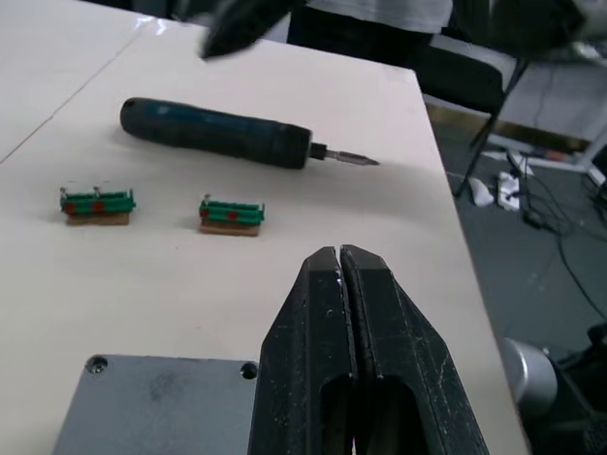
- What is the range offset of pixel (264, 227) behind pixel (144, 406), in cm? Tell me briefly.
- Around 14.9cm, I think.
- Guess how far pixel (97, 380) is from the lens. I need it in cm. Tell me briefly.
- Looks like 14.7cm.
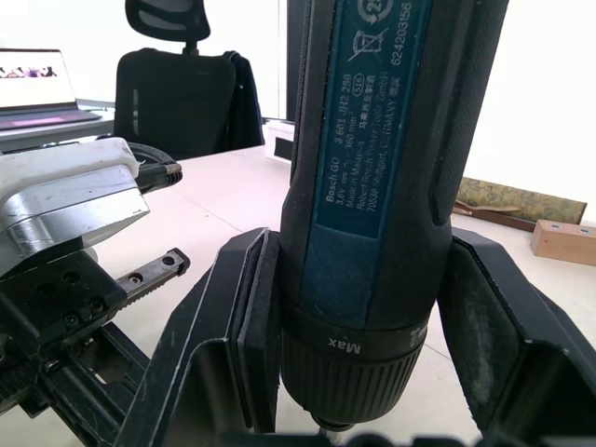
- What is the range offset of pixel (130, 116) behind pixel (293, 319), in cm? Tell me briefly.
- Around 91.8cm, I think.
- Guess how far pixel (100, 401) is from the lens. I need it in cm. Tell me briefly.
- Looks like 12.2cm.
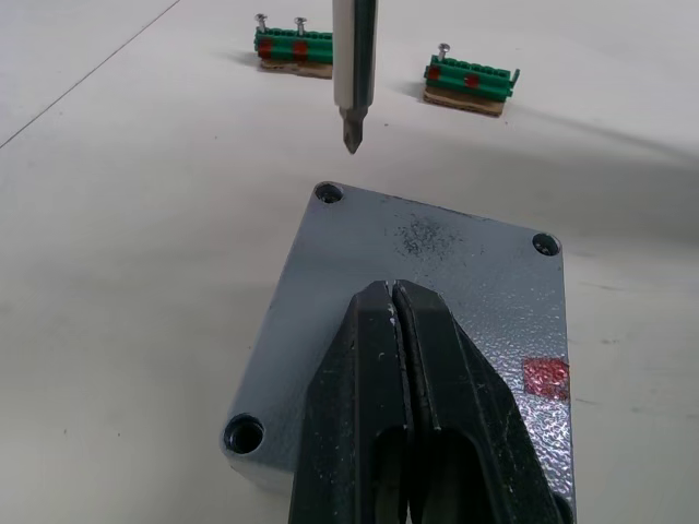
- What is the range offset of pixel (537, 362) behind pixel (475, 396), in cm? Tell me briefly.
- Around 3.7cm, I think.
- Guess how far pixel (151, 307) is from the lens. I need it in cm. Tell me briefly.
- Looks like 15.4cm.
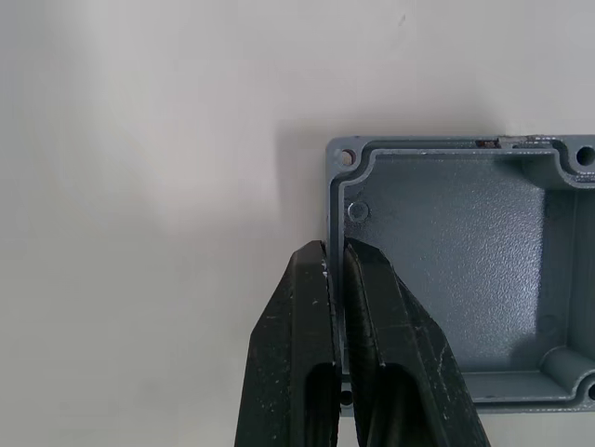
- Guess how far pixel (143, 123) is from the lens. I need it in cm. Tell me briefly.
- Looks like 10.1cm.
